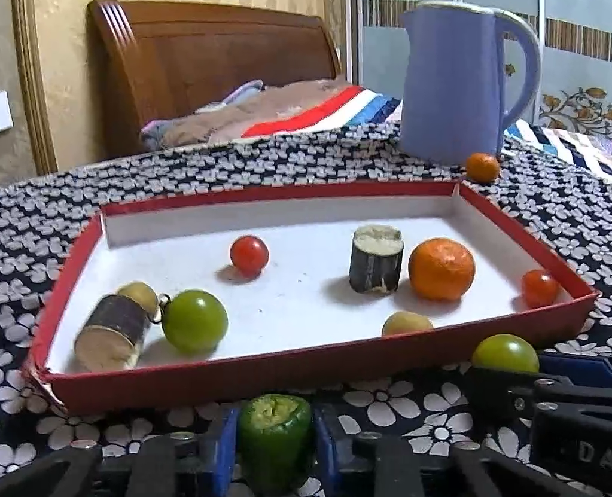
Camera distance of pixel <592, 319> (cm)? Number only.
25.7
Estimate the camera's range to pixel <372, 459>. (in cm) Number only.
9.7
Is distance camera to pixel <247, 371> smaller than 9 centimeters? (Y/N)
N.
